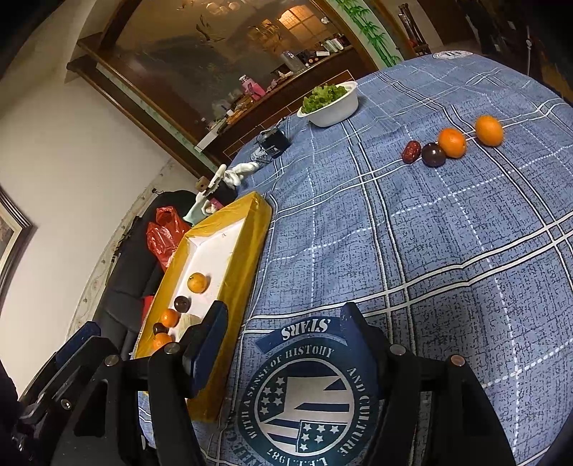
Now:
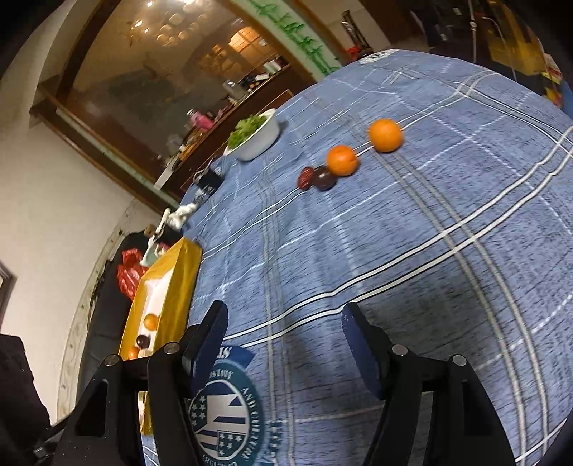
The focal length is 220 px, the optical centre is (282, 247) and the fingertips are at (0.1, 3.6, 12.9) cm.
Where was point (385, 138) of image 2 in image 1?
[490, 132]
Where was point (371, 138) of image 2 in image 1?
[476, 130]
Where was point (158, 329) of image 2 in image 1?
[219, 290]
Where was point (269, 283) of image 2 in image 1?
[382, 249]
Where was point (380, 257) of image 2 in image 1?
[501, 238]
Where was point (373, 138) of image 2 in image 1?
[478, 130]
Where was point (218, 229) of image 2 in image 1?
[298, 188]
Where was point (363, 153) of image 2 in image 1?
[466, 141]
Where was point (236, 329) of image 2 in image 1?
[338, 298]
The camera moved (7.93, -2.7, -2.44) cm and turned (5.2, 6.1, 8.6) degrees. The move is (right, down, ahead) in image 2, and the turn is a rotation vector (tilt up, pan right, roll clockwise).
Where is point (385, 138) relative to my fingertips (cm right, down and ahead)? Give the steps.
In image 1: (490, 132)
Lens distortion: too large to triangulate
Depth ~ 17.6 cm
Right of the camera ~ 9.8 cm
Down from the camera ~ -10.4 cm
Offset = (right, down, depth) - fingertips = (9.8, -10.4, 17.6) - (0.1, 3.6, 12.9) = (9.7, -14.0, 4.7) cm
If I closed now, would that point be between the fingertips? no
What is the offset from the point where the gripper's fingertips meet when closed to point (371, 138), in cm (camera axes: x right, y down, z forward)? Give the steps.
In image 1: (476, 130)
Lens distortion: too large to triangulate
Depth ~ 19.0 cm
Right of the camera ~ 9.0 cm
Down from the camera ~ -11.0 cm
Offset = (right, down, depth) - fingertips = (9.0, -11.0, 19.0) - (0.1, 3.6, 12.9) = (8.9, -14.6, 6.1) cm
If I closed now, would that point be between the fingertips? no
